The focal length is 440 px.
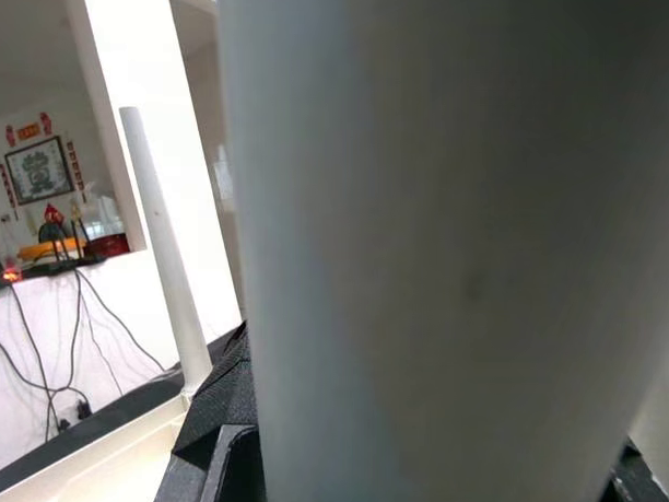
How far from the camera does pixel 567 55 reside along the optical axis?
0.117 ft

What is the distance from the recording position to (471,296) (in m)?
0.043

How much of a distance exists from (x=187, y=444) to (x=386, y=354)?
3.7cm

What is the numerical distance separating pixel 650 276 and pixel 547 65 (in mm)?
25

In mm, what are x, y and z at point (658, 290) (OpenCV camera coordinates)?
(35, 4, 47)

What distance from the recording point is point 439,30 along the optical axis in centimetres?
3.6

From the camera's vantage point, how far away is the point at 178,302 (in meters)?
0.596

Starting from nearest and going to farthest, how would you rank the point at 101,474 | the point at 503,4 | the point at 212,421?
1. the point at 503,4
2. the point at 212,421
3. the point at 101,474

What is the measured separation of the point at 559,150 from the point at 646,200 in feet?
0.036

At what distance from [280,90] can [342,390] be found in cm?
3.3

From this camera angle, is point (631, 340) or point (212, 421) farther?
point (212, 421)

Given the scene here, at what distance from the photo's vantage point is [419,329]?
45 mm

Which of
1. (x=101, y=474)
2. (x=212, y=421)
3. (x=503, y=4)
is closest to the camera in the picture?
(x=503, y=4)

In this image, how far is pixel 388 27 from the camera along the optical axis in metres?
0.036

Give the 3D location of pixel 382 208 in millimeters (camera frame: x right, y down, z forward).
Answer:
(4, -4, 41)

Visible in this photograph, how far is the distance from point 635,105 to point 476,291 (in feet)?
0.069

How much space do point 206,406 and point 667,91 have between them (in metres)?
0.071

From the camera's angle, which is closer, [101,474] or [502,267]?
[502,267]

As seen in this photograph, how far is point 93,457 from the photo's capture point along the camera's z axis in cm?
47.3

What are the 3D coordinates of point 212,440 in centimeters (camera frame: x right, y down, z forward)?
(-1.8, 2.8, 6.6)

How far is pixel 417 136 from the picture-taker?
38mm

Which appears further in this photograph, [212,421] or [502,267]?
[212,421]

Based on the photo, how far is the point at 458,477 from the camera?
0.173 ft
